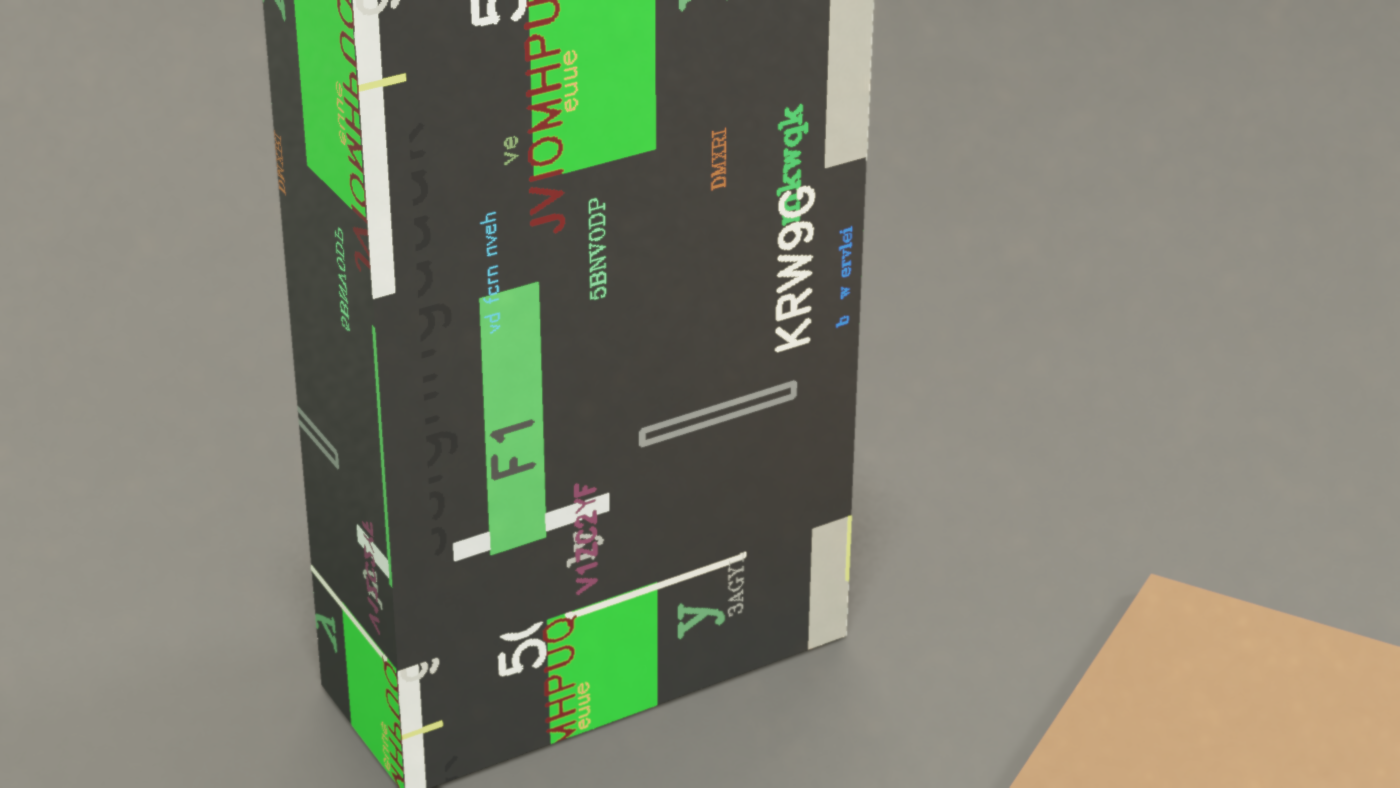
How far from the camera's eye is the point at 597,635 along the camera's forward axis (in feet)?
1.63

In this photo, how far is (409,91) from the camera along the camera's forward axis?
0.42m

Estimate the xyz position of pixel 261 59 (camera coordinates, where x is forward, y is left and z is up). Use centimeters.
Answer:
(74.9, 12.0, 9.1)

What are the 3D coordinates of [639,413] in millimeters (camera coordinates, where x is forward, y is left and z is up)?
(476, 10, -3)

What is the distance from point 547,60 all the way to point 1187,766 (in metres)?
0.17

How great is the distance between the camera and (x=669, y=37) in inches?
17.37

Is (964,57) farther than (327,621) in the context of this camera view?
Yes

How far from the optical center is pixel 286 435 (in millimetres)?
591

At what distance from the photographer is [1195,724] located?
0.50 metres

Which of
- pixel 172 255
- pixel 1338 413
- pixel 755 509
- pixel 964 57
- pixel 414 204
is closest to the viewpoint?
pixel 414 204

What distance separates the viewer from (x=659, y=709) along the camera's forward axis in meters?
0.51

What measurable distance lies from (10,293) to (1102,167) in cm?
27.2

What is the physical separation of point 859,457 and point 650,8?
0.17m

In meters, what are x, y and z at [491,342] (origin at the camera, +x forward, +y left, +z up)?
(0.452, 0.034, 0.008)

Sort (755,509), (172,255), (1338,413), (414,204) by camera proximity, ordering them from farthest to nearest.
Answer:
(172,255)
(1338,413)
(755,509)
(414,204)

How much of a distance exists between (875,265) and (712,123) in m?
0.20

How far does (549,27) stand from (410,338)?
5.5 cm

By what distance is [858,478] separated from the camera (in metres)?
0.58

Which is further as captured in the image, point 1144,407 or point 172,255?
point 172,255

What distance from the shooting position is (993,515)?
567mm

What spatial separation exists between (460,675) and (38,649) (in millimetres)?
95

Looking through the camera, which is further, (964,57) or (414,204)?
(964,57)

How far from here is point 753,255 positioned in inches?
18.60
